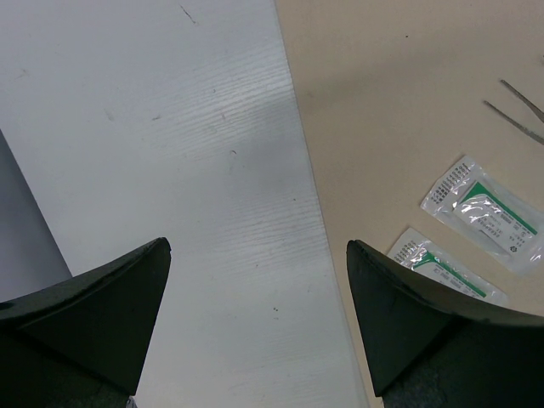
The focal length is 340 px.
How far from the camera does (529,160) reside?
29.1 centimetres

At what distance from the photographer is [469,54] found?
27.0 centimetres

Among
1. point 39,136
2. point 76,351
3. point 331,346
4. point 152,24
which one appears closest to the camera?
point 76,351

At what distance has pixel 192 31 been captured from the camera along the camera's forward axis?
27.1 cm

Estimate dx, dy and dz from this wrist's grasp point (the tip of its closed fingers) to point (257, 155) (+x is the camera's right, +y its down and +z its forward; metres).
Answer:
(-0.007, -0.064, 0.147)

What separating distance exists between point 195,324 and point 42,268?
16.3 centimetres

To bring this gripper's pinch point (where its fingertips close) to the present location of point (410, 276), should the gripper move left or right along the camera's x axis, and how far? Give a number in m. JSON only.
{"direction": "right", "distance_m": 0.047}

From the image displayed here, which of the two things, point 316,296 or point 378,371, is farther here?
point 316,296

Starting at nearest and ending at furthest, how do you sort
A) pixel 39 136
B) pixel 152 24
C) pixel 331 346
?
pixel 152 24 → pixel 39 136 → pixel 331 346

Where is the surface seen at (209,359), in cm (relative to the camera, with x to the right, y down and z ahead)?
(-6.5, 16.2, 35.6)

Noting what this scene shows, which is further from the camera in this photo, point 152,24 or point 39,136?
point 39,136

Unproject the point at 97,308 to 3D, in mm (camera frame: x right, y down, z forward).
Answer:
(-46, 27, 88)

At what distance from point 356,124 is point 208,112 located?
0.128m

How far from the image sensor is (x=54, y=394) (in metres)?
0.073

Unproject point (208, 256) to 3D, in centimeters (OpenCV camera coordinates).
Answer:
(-6.0, 4.7, 32.4)

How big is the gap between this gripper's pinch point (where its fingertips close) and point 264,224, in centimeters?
16.5

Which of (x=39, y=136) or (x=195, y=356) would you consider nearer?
(x=39, y=136)

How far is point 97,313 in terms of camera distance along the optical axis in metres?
0.088

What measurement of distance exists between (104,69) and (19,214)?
16.4 cm

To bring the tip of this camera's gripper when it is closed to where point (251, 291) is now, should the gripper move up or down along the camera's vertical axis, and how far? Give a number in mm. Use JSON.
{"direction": "down", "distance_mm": 67}

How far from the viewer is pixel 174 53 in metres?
0.276

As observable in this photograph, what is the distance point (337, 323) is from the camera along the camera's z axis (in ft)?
1.116

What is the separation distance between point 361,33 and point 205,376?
36.9 cm

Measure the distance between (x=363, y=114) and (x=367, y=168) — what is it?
0.047 metres

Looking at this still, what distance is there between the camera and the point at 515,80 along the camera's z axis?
27.4 centimetres

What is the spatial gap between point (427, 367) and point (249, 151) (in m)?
0.244

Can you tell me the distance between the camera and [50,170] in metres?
0.305
